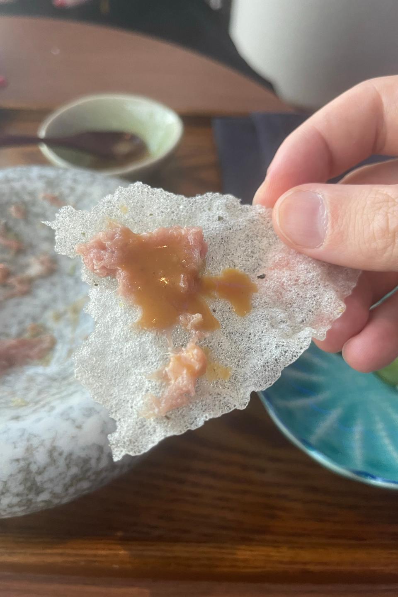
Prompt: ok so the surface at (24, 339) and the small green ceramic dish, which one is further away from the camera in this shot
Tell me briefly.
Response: That's the small green ceramic dish.

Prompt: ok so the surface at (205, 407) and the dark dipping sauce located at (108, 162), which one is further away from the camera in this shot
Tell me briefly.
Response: That's the dark dipping sauce located at (108, 162).

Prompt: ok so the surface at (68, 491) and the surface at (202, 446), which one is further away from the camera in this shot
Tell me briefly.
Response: That's the surface at (202, 446).

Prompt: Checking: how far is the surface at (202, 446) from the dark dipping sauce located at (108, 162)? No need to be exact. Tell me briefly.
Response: Roughly 16 cm.

